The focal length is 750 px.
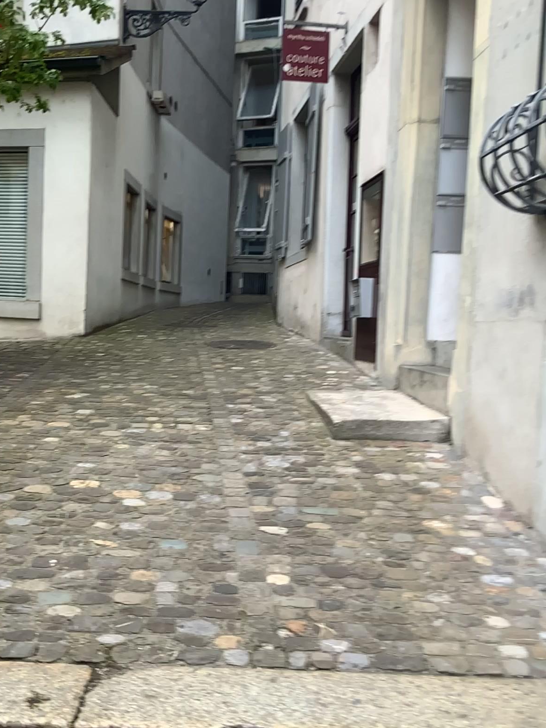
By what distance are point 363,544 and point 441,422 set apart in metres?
1.46

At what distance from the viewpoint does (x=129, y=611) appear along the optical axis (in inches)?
91.7

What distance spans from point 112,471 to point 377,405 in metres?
1.77

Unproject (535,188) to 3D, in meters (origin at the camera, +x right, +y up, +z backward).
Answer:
(1.01, 0.68, -2.90)

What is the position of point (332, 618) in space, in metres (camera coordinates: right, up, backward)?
(0.19, -0.81, -2.38)

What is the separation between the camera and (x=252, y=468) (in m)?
3.66

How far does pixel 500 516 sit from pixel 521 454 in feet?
0.98

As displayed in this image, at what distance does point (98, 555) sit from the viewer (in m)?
2.66

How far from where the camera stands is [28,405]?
4450 millimetres

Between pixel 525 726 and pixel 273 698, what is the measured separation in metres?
0.65

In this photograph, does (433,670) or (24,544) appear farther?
(24,544)

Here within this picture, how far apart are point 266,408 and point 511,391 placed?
70.1 inches

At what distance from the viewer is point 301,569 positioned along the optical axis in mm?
2691

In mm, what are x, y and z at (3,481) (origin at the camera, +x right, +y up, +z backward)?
(-1175, -515, -3232)

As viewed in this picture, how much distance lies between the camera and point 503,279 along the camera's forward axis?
11.4 feet

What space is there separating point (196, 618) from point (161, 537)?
575 mm

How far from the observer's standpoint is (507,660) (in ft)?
7.28

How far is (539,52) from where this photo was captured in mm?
3230

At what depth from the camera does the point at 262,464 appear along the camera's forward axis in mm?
3723
